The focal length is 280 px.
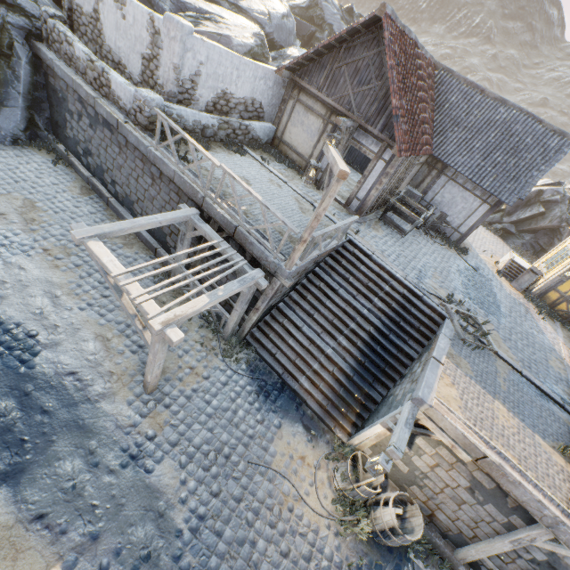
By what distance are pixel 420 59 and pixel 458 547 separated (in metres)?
17.1

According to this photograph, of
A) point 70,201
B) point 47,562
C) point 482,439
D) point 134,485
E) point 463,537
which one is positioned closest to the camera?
point 47,562

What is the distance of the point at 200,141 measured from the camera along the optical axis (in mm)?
10844

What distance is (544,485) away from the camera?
6.41 meters

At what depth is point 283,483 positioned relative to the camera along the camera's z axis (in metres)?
7.29

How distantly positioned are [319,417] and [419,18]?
98.3 meters

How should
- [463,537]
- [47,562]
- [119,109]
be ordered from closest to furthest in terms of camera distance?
[47,562] < [463,537] < [119,109]

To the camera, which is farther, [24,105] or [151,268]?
[24,105]

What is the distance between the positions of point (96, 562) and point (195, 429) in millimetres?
2743

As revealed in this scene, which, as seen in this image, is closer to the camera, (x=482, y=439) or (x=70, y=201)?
(x=482, y=439)

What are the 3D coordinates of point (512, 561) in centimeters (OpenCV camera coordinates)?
(544, 661, 682)

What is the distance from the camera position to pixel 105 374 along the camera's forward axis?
24.0 ft

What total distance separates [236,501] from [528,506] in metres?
6.40

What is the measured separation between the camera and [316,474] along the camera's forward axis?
7699 millimetres

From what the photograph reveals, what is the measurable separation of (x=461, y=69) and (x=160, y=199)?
257ft

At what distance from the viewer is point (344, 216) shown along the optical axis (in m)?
11.9

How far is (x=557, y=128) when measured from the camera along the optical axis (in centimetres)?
1271

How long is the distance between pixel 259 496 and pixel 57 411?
16.6 feet

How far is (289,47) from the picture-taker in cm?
2159

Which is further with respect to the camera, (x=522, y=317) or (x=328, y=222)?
(x=522, y=317)

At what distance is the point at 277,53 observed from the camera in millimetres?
20438

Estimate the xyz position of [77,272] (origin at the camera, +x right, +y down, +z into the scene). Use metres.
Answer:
(-6.48, -0.37, 8.88)

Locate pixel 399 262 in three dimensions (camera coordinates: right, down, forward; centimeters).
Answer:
(447, -89, 1112)
